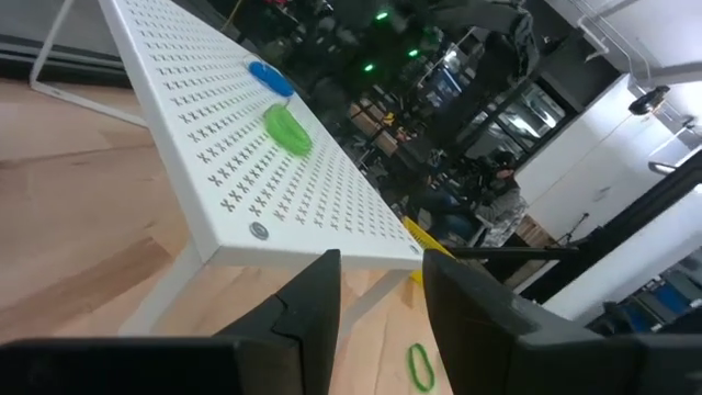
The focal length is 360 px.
The range from the camera to the surface at (518, 324) is 62 mm.
The range from the camera to the surface at (491, 55) is 627 mm.
The range from the camera to the surface at (253, 136) is 238 mm.
The range from the camera to the surface at (257, 278) is 355 mm.
The range from the camera to the surface at (146, 192) is 333 mm.
The range from the camera to the surface at (120, 370) is 35 mm.
